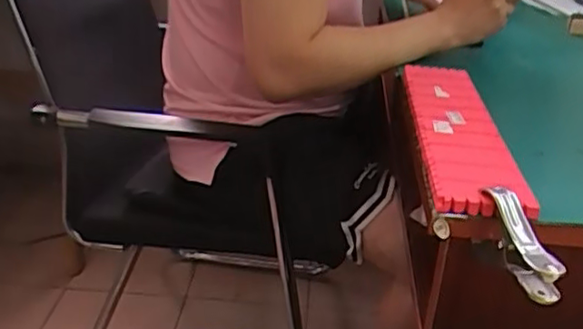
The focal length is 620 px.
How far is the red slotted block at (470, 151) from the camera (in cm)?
63.9
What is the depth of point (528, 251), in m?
0.450
